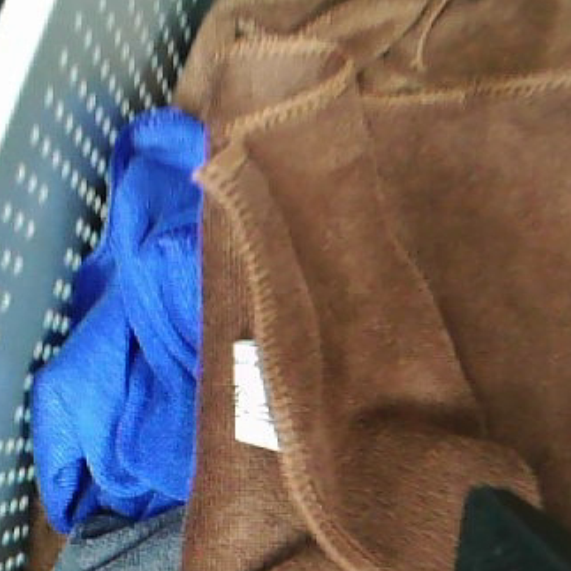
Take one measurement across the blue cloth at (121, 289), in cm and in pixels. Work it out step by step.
Physical span ≈ 12.5 cm
Opposite edges: (108, 510), (131, 120)
Span in pixels = sqrt((131 - 108)^2 + (510 - 120)^2) = 391 px
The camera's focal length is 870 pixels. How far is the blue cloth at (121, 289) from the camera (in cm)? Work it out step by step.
Distance from the camera = focal length * physical span / span in pixels = 870 * 12.5 / 391 = 27.8 cm
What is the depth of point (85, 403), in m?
0.263
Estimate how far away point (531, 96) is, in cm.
25.6
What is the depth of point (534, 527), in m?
0.104
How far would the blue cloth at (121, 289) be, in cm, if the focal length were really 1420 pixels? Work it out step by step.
Distance from the camera = focal length * physical span / span in pixels = 1420 * 12.5 / 391 = 45.4 cm
